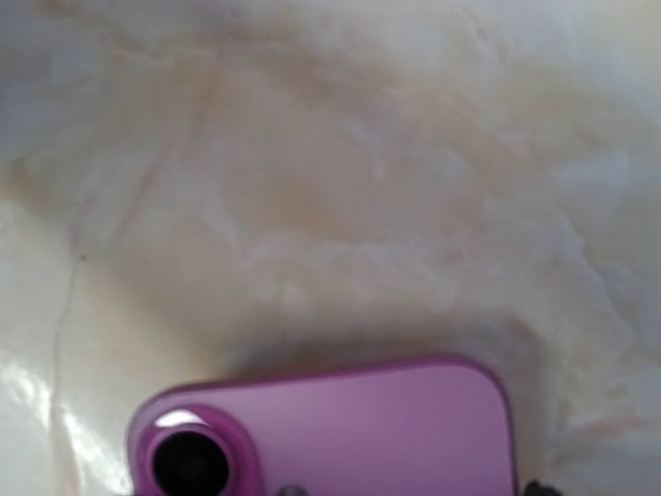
what is distance of point (521,479) to the camera
Measure in centimetres. Digits only.
11.3
Could you work out the distance between point (125,74) and point (27,302)? Measure in centimetres. Digits only.
6.8
Point (575,239) and point (493,40): distance? Measure in centimetres. Digits only.
5.8
Distance of point (326,153) from the lens? Measure in centimetres. Digits only.
13.1
Give me the depth of point (493,40). Measure in centimetres. Digits only.
13.5
Tell which is farther away: point (27,302) or point (327,464).
point (27,302)
Estimate how far point (521,479) lies from point (326,153) in the physical scene. Measure in centimetres. Digits only.
9.2
